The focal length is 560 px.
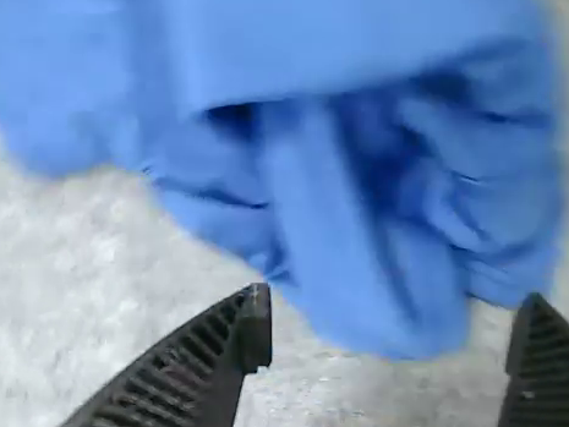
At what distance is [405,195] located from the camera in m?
0.25

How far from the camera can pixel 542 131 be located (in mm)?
240

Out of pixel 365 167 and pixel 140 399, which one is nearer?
pixel 140 399

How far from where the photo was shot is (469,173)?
0.769 ft

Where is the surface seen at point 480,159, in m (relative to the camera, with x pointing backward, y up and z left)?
(-0.235, 0.023, -0.083)

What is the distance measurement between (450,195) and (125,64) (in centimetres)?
15.6

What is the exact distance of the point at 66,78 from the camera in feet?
0.83

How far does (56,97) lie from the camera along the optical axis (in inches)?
9.97

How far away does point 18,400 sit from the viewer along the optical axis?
0.28 metres

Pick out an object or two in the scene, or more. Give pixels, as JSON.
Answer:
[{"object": "blue shirt", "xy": [339, 98]}]

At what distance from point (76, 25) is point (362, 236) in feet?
0.51

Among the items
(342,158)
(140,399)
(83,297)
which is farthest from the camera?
(83,297)

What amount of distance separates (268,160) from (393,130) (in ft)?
0.18

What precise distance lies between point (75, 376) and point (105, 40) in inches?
6.33

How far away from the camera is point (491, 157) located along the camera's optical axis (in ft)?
0.77

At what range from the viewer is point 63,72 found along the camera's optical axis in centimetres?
25.1

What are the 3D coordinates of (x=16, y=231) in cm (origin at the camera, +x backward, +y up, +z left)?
(-26.5, -0.9, 12.6)

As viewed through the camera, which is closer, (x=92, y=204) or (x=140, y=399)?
(x=140, y=399)
